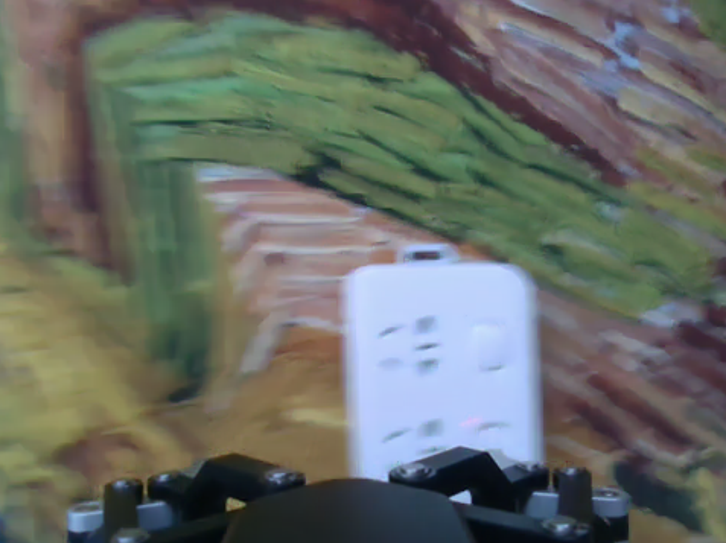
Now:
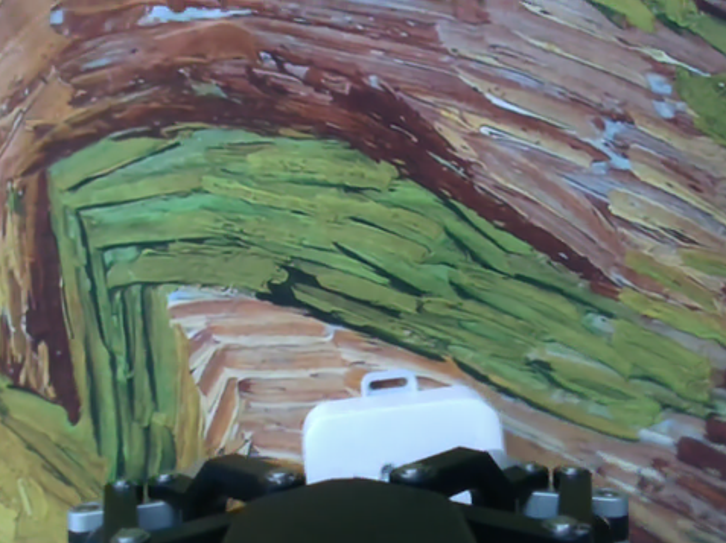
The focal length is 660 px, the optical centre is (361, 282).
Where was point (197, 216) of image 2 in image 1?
[227, 98]
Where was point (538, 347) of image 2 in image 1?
[550, 233]
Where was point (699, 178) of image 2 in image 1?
[702, 80]
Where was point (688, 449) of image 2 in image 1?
[687, 331]
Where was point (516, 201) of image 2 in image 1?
[533, 95]
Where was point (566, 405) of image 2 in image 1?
[577, 287]
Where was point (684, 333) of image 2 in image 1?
[684, 225]
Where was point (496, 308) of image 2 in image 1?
[511, 195]
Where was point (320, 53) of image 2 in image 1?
out of view
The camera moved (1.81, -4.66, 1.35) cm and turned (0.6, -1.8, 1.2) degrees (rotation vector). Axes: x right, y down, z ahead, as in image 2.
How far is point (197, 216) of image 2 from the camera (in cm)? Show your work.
In image 1: (227, 98)
Lens distortion: small
Without the rotation = (227, 98) rotated by (-0.6, 1.8, -1.2) degrees = (245, 109)
Parallax in y = 109 - 216 = -107 px
Pixels from centre = 109 - 282 = -173 px
Depth = (focal length * move down - pixels from centre * move ahead) / parallax = (660 * (-4.66) - (-173) * 1.35) / (-107) = (-3075.6 - (-233.55)) / (-107) = -2842.05 / (-107) = 26.6 cm
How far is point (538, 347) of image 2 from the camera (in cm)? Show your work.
In image 1: (550, 233)
Lens distortion: small
Without the rotation = (550, 233) rotated by (-0.6, 1.8, -1.2) degrees = (571, 235)
Parallax in y = 235 - 347 = -112 px
Pixels from centre = 235 - 282 = -47 px
Depth = (focal length * move down - pixels from centre * move ahead) / parallax = (660 * (-4.66) - (-47) * 1.35) / (-112) = (-3075.6 - (-63.45)) / (-112) = -3012.15 / (-112) = 26.9 cm
